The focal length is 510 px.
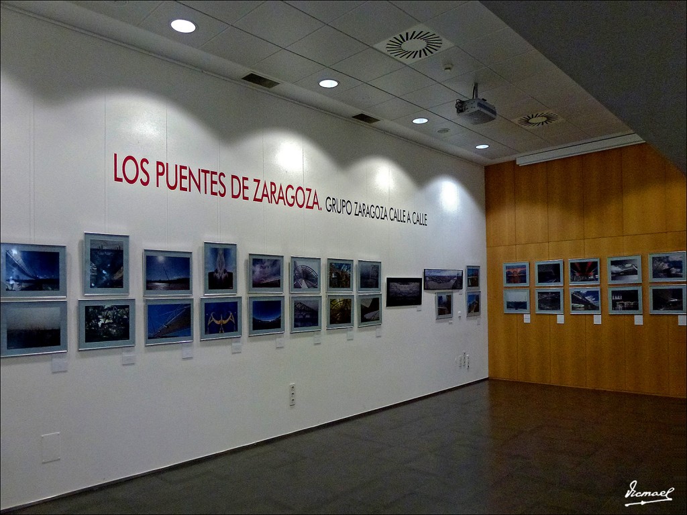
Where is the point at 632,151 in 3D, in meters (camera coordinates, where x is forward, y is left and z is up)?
(10.12, -5.73, 2.11)

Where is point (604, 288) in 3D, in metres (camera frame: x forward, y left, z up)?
(10.40, -5.31, -0.63)

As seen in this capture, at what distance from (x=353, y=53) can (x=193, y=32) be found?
6.31 feet

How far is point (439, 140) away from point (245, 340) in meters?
5.73

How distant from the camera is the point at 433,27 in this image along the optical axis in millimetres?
5777

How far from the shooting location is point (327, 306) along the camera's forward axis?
812 cm

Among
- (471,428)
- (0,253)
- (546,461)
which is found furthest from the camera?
(471,428)

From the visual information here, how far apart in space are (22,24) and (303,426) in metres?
6.08

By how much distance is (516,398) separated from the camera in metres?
9.70

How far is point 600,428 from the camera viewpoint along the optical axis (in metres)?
7.57

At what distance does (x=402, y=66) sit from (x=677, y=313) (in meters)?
7.04

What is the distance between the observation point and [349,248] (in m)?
8.66

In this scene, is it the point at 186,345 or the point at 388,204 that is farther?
the point at 388,204

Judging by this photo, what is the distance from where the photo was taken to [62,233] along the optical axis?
5.41 meters

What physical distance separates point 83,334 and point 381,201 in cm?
553

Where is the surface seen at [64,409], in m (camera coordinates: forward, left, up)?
(5.30, 2.90, -1.58)

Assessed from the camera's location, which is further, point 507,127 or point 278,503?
point 507,127

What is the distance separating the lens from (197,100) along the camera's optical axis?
6.68m

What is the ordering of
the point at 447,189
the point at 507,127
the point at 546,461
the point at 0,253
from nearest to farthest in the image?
the point at 0,253 < the point at 546,461 < the point at 507,127 < the point at 447,189

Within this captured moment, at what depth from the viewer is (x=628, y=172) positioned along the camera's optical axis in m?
10.2

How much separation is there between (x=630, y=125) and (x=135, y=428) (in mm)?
6432

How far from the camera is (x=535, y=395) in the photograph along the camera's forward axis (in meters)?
9.96
